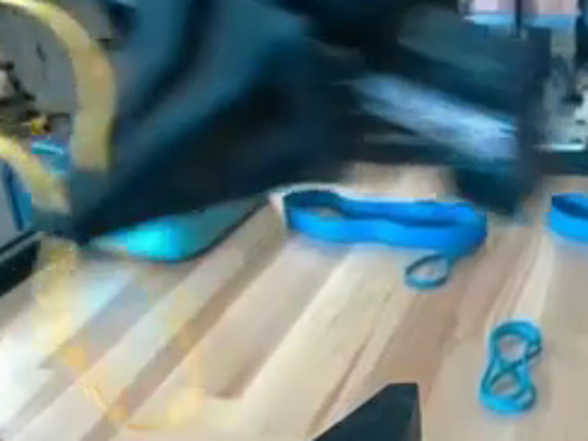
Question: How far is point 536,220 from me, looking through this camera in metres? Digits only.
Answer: 0.535

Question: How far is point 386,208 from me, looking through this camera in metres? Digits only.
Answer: 0.550

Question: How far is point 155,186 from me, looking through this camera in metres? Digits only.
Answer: 0.221

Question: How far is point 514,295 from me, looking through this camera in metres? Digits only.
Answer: 0.443

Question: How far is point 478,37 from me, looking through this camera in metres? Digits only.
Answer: 0.181

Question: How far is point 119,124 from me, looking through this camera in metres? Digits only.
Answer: 0.220

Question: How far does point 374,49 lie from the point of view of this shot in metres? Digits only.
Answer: 0.213

